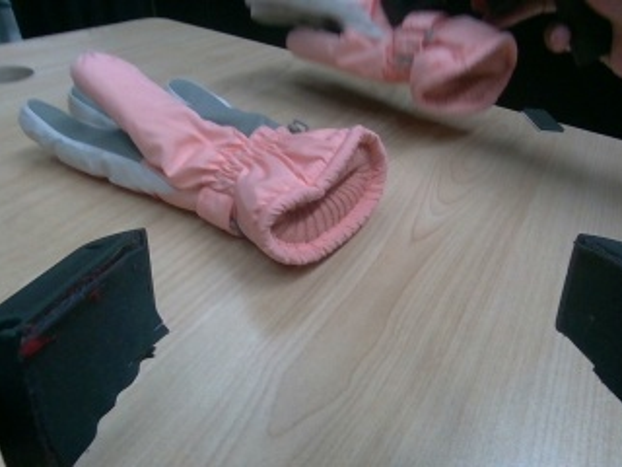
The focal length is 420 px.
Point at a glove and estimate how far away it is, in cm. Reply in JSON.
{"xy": [284, 187], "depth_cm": 18.6}
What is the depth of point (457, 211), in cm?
25.4
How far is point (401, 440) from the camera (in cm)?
14.2
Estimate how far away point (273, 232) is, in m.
0.187
